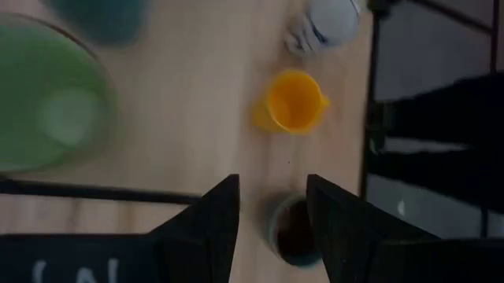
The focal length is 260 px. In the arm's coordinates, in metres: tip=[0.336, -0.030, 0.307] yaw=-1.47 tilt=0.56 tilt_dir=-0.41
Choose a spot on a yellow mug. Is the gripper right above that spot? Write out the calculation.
Yellow mug: at (287, 111)
Where the gripper would land: (217, 181)
Offset right in the image ~ 0.144 m
Offset up in the image ~ 0.122 m
Image right, in the arm's axes = (cos(yaw), sin(yaw)) = (cos(-1.47), sin(-1.47)) = (0.101, -0.995)
Image up, in the arm's axes = (-sin(yaw), cos(yaw)) = (0.995, 0.101)
Move = offset right * image right + offset up * image up = 0.144 * (0.101, -0.995) + 0.122 * (0.995, 0.101) = (0.136, -0.131) m
Goal = tip + move = (0.336, -0.030) + (0.136, -0.131) = (0.472, -0.161) m
Length of the move = sqrt(0.136**2 + (-0.131)**2) = 0.189 m
Lined up (within 0.02 m)? 0.189 >= 0.02, so no
